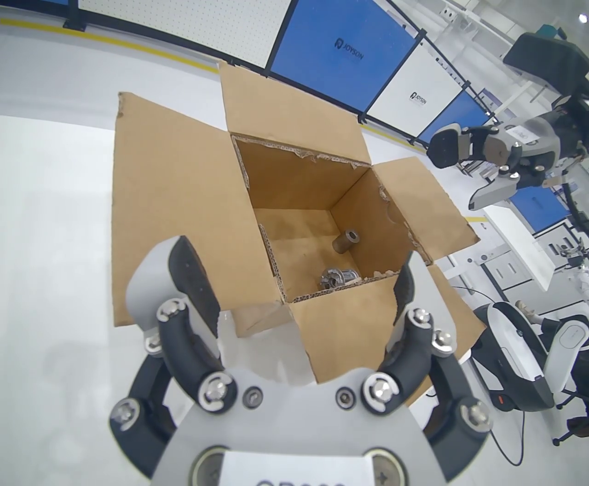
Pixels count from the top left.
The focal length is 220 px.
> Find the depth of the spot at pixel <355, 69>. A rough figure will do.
I'd say 233 centimetres.
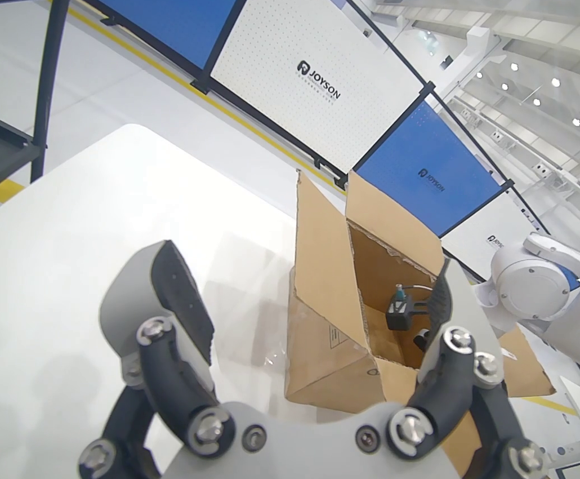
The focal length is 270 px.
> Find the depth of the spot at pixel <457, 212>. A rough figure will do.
I'd say 287 centimetres.
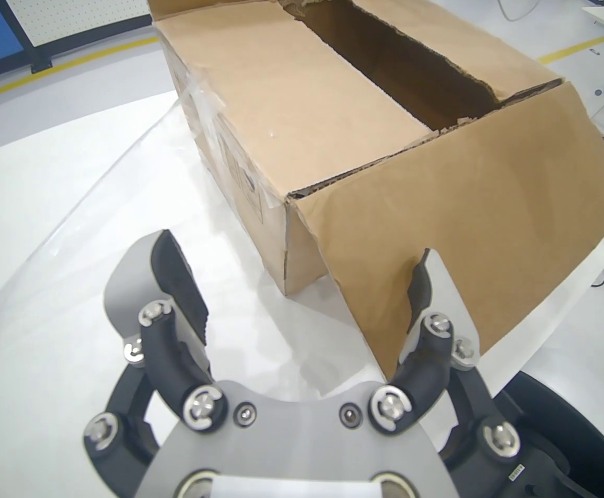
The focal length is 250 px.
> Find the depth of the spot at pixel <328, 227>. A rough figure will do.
I'd say 12 centimetres.
